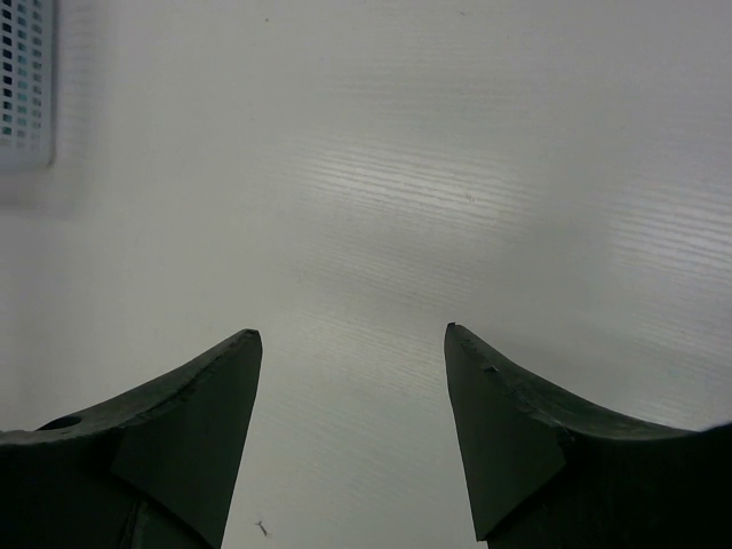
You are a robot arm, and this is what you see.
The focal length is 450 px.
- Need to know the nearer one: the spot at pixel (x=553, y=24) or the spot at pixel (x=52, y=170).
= spot at pixel (x=553, y=24)
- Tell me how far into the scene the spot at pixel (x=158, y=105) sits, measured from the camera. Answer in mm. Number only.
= 368
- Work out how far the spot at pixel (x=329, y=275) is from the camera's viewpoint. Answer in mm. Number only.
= 308
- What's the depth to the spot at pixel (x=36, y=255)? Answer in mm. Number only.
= 454
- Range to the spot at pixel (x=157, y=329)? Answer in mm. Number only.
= 385
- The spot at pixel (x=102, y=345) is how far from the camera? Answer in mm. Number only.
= 418
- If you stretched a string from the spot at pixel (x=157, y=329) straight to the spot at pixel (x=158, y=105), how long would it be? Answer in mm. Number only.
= 187
